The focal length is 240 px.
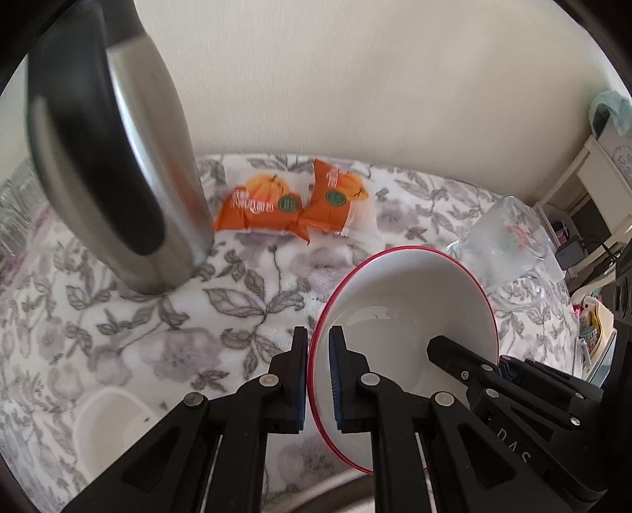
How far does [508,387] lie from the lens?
7.8 centimetres

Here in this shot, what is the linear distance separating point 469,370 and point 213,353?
19.0 cm

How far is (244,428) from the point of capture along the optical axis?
5.5 centimetres

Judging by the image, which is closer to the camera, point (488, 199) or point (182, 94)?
point (182, 94)

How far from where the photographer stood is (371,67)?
0.729ft

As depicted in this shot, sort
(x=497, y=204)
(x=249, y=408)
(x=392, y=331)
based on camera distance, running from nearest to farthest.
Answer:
(x=249, y=408)
(x=392, y=331)
(x=497, y=204)

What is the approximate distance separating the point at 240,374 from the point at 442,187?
384mm

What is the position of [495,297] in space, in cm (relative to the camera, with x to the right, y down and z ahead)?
(24.2, 3.4, 25.9)

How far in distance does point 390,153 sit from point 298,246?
0.25 m

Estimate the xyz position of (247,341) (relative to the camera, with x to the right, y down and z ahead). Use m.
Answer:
(-0.058, 0.060, 0.197)

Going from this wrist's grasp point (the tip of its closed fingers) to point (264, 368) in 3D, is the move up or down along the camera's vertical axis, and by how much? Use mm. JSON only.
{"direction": "down", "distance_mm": 47}

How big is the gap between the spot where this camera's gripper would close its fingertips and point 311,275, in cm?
10.5

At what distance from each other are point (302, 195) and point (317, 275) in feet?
0.27

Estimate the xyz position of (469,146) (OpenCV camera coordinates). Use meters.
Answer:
(0.278, -0.227, 0.330)

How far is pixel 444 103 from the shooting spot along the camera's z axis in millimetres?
263

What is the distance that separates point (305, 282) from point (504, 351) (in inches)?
10.35

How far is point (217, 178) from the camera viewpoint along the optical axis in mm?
277

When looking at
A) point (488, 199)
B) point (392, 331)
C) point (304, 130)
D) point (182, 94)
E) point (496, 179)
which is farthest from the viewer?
point (496, 179)

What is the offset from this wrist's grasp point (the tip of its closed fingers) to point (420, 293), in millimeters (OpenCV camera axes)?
(66, -21, 11)

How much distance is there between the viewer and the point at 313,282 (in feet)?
0.75

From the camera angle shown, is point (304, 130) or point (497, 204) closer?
point (497, 204)

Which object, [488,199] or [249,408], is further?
[488,199]

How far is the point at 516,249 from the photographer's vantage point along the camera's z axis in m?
0.17

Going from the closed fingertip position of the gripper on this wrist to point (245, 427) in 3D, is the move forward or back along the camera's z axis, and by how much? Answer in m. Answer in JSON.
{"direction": "back", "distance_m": 0.075}

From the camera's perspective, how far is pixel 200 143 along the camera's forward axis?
296 millimetres

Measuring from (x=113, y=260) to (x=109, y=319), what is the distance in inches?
3.05

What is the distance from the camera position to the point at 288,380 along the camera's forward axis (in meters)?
0.08
